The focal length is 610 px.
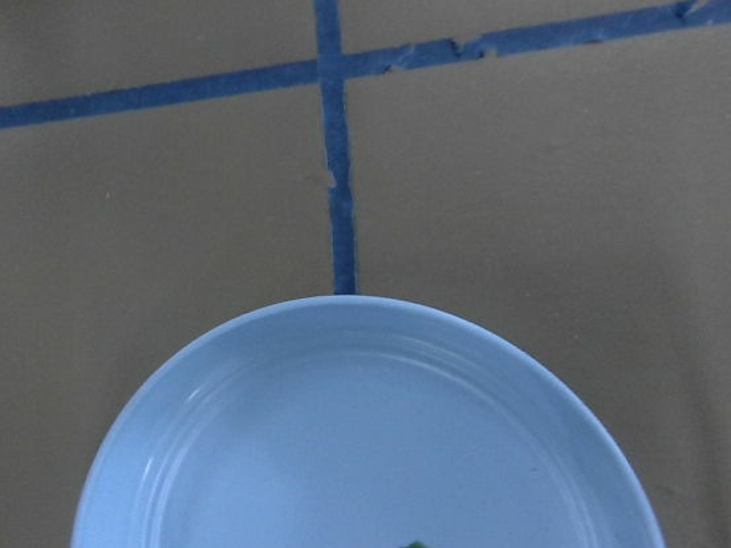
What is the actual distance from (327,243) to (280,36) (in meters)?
0.086

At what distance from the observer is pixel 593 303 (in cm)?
22.1

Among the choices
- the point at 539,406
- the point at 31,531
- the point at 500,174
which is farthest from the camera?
the point at 31,531

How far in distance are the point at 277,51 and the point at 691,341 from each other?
0.620ft

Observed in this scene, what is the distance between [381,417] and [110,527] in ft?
0.354

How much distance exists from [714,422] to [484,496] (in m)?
0.082

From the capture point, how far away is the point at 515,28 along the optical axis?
0.233m

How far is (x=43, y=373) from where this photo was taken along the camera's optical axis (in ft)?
0.833

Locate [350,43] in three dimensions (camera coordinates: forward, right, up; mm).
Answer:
(242, -6, 91)

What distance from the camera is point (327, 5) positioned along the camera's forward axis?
24.5cm

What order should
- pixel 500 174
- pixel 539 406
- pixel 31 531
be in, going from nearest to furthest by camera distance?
pixel 539 406 → pixel 500 174 → pixel 31 531

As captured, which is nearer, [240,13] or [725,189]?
[725,189]

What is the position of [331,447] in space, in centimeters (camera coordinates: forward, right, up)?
(22.7, -1.3, -6.5)

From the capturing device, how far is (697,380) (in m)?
0.213

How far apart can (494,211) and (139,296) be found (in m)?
0.145

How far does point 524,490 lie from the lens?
214mm

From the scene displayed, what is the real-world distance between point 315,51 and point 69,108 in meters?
0.109

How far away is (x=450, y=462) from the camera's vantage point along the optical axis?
0.220m

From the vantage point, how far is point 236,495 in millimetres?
232

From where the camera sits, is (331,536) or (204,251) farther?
(204,251)

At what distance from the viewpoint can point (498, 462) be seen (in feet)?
0.711

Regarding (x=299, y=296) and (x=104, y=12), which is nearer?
(x=299, y=296)

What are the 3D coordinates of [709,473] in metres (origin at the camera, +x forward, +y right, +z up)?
(0.210, 0.117, -0.068)
